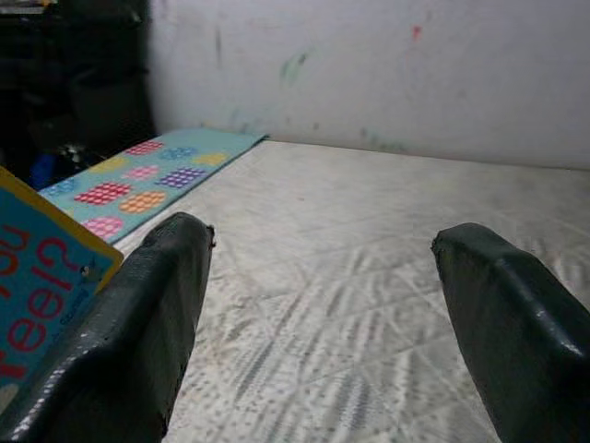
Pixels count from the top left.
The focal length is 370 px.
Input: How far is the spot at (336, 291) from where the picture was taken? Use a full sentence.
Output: The range from the camera to the spot at (336, 291) is 707 mm.
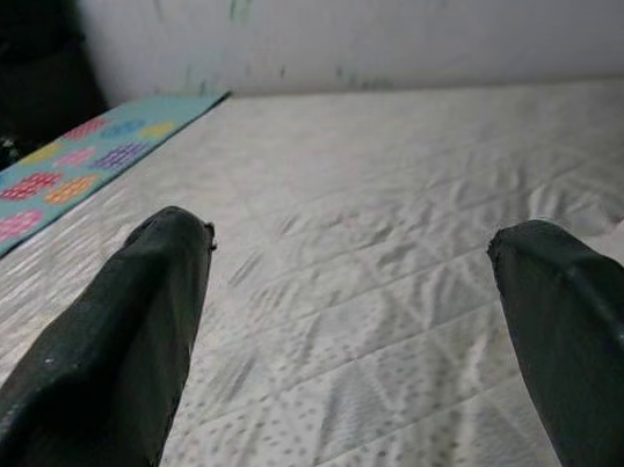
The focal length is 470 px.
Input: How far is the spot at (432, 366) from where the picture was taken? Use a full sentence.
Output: The range from the camera to the spot at (432, 366) is 529 mm.
